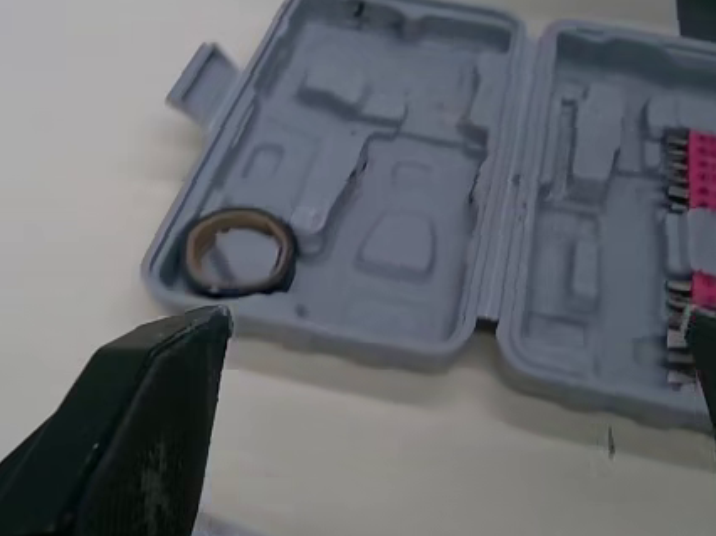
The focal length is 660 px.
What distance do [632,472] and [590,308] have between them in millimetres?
59

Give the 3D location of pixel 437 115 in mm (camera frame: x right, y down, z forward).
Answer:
(37, -70, 301)

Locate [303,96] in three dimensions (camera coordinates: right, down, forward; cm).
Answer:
(-2.5, -7.8, 30.3)

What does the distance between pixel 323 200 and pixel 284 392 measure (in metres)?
0.076

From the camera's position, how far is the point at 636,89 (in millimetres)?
316

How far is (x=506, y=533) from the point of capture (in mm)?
205

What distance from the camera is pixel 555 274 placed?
0.251 m

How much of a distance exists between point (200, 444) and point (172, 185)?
0.717 ft

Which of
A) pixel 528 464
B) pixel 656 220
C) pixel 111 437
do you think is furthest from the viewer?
pixel 656 220

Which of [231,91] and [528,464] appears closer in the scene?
[528,464]

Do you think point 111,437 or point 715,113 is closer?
point 111,437

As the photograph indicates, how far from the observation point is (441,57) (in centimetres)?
33.1

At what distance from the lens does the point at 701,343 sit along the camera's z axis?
0.095 metres

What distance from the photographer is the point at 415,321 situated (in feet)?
0.796

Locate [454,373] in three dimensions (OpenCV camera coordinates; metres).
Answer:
(0.035, 0.038, 0.235)

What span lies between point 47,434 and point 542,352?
0.175 m

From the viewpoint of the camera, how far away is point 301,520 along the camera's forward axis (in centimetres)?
20.8

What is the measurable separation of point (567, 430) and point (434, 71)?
0.187 m

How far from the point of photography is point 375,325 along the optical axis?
0.794 ft

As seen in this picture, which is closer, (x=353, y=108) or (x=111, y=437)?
(x=111, y=437)

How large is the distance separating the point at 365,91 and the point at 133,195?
0.110 m

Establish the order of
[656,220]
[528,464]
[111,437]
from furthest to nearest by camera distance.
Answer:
[656,220] > [528,464] > [111,437]

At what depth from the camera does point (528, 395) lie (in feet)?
0.754
